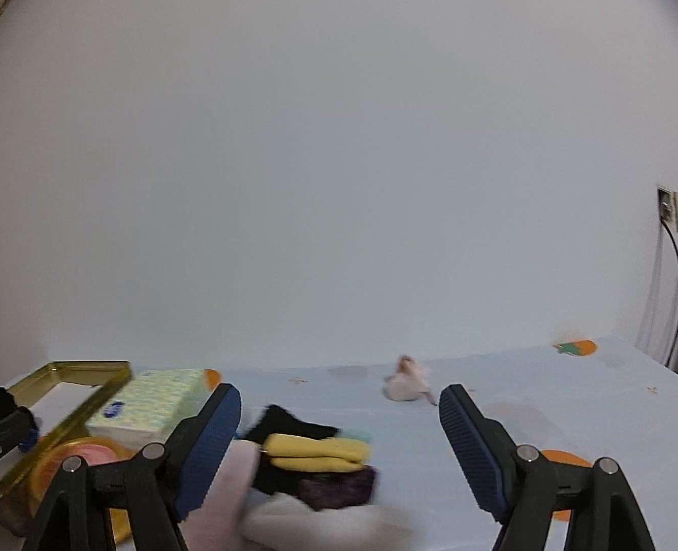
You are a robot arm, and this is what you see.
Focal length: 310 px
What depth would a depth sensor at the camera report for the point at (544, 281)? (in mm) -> I'd say 470 millimetres.
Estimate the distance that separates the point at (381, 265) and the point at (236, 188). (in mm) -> I'd say 251 millimetres.
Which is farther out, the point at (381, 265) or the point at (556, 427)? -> I'd go with the point at (381, 265).
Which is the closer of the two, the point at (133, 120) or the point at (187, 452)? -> The point at (187, 452) is nearer.
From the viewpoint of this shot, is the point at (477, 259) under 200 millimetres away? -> no
